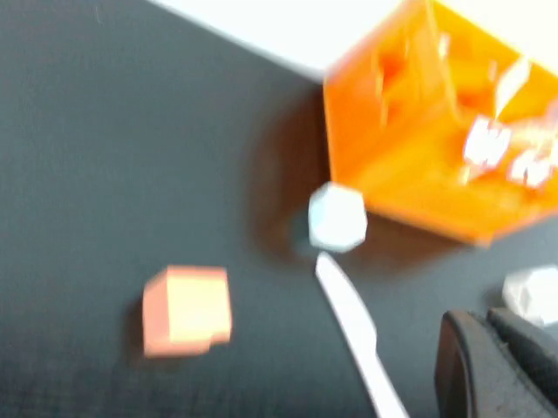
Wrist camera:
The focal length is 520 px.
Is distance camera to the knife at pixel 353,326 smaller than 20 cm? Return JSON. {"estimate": false}
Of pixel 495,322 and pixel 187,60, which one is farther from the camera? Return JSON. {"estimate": "pixel 187,60"}
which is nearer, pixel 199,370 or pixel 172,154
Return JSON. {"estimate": "pixel 199,370"}
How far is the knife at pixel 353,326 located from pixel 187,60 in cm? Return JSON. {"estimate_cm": 26.6}
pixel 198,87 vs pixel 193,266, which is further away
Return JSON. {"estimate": "pixel 198,87"}
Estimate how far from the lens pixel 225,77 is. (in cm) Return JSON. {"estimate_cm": 47.6}
